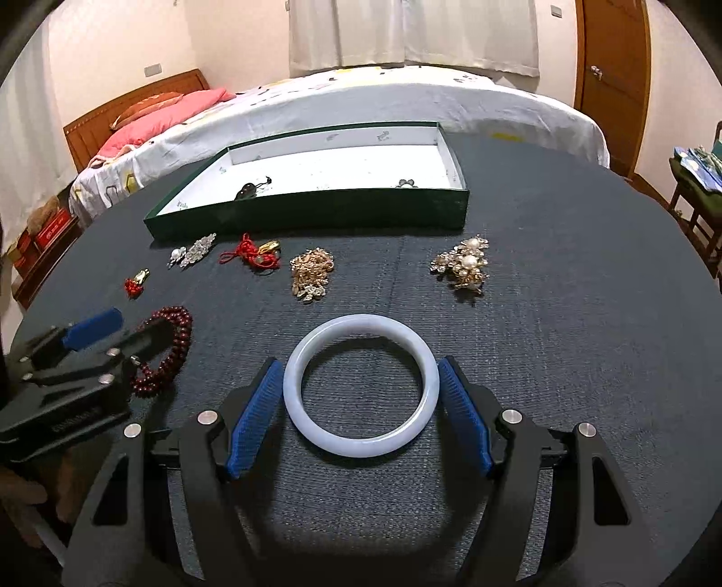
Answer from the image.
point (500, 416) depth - 7.2 centimetres
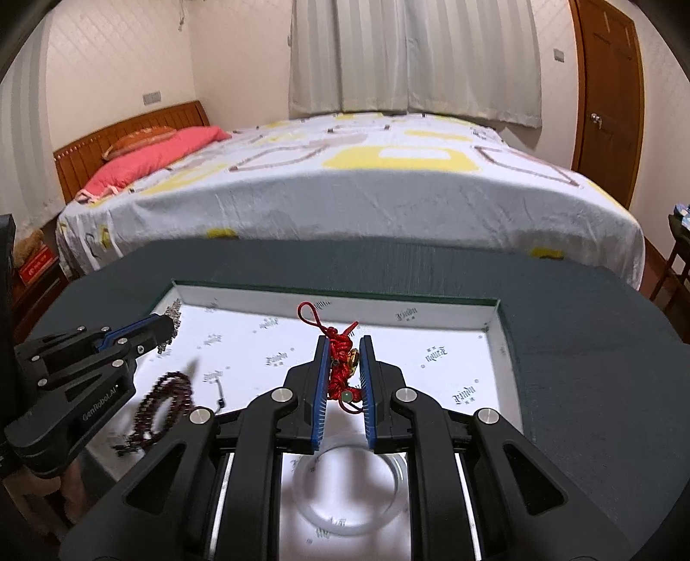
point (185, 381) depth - 18.2 centimetres
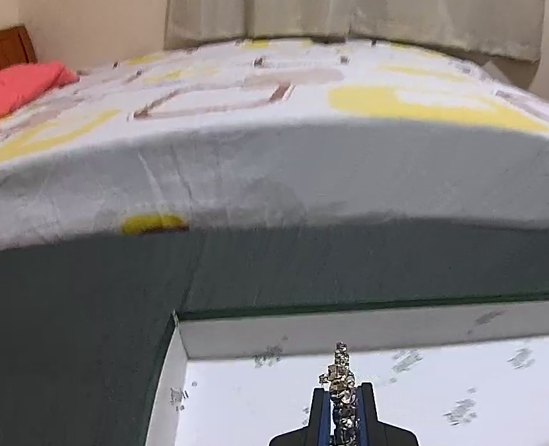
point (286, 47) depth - 134.2 centimetres
